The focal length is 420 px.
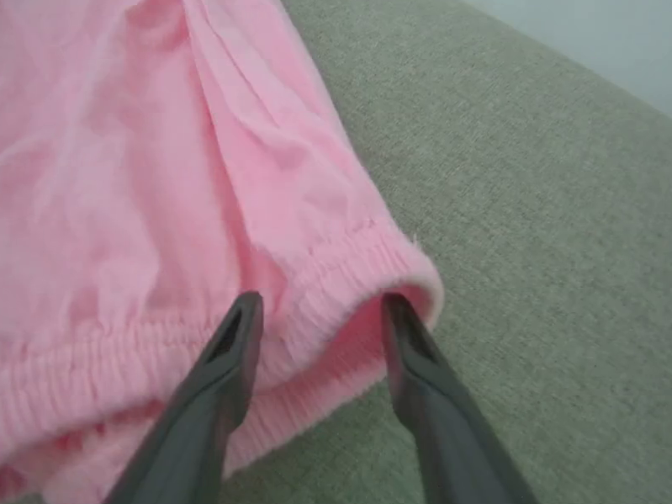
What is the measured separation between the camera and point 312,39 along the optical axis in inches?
8.66

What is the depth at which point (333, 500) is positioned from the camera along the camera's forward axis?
0.117 m

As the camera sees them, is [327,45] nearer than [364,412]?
No

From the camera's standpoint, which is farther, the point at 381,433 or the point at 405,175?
the point at 405,175

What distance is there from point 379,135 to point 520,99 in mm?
90

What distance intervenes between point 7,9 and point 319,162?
0.174 meters

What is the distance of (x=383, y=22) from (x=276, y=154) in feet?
0.516

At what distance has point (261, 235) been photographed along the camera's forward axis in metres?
0.121

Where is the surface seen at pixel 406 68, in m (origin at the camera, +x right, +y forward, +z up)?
(0.037, 0.219, 0.097)

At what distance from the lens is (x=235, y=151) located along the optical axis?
0.143 m

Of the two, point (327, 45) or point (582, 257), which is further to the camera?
point (327, 45)

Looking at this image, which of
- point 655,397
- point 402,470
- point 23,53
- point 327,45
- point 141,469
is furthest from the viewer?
point 327,45

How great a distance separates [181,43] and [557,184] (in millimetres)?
181

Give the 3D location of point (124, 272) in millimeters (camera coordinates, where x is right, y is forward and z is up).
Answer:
(-59, 113, -6)

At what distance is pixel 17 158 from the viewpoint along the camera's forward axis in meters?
0.133

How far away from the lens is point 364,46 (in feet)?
0.735

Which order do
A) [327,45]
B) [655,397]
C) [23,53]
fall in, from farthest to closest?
[327,45], [23,53], [655,397]

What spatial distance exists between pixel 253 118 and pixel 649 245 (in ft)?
0.571

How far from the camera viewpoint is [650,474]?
0.430 ft

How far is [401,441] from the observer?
0.412ft

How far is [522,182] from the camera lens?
186 millimetres

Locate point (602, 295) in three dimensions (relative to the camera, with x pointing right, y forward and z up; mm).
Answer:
(103, 161, -17)

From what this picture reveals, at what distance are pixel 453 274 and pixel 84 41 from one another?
18.1cm
